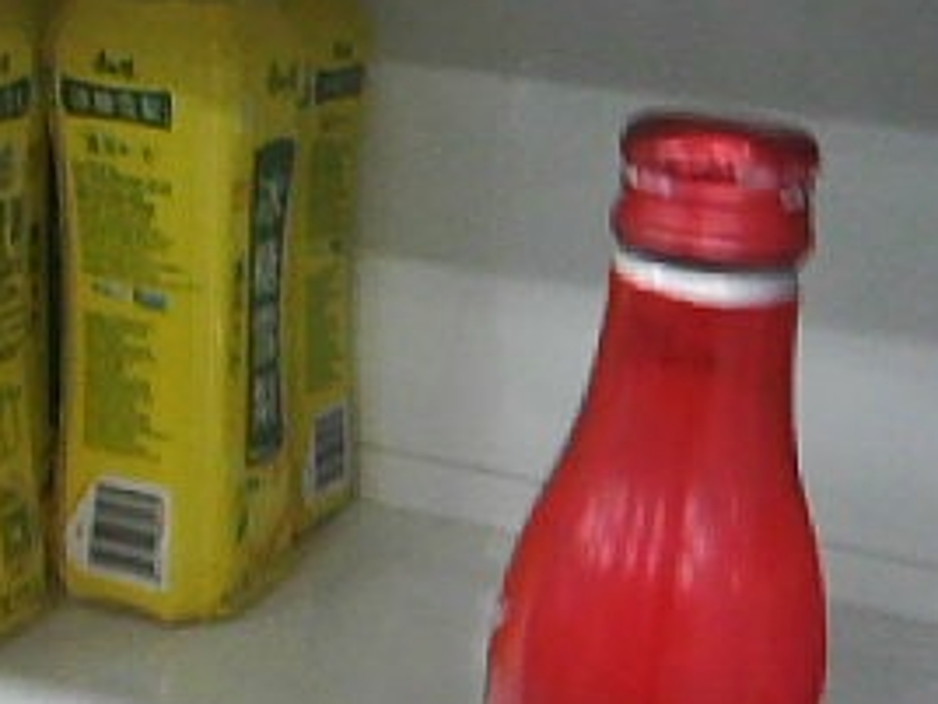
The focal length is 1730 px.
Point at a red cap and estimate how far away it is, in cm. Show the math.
Pixel: (715, 194)
Opposite edges: (625, 179), (809, 203)
Size in pixels = sqrt((809 - 625)^2 + (203 - 179)^2) = 186 px
Actual size ≈ 2.5 cm
Depth = focal length * actual size / size in pixels = 1730 * 2.5 / 186 = 23.3 cm
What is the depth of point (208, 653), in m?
0.486
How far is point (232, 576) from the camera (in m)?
0.501
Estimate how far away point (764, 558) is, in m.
0.249
